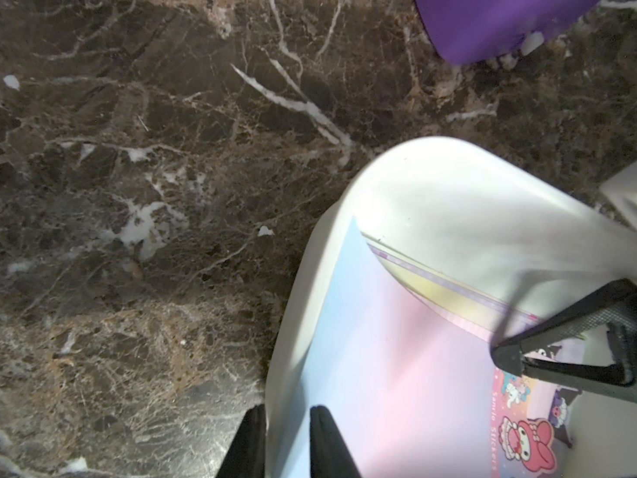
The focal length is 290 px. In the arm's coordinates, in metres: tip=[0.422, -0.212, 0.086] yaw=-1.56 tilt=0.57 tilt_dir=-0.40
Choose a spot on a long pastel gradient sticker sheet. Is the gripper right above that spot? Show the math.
Long pastel gradient sticker sheet: at (430, 412)
Going straight down, the gripper lands at: (251, 356)
Error right in the picture ≈ 0.108 m
Error up in the picture ≈ -0.037 m
Picture right, in the arm's axes = (cos(yaw), sin(yaw)) = (cos(-1.56), sin(-1.56)) = (0.011, -1.000)
Picture up, in the arm's axes = (-sin(yaw), cos(yaw)) = (1.000, 0.011)
Move = error right · picture right + error up · picture up = 0.108 · (0.011, -1.000) + (-0.037) · (1.000, 0.011) = (-0.036, -0.108) m
Goal = tip + move = (0.422, -0.212) + (-0.036, -0.108) = (0.386, -0.320) m
Length of the move = √((-0.036)² + (-0.108)²) = 0.114 m
Lined up (within 0.02 m)? 0.114 ≥ 0.02, so no
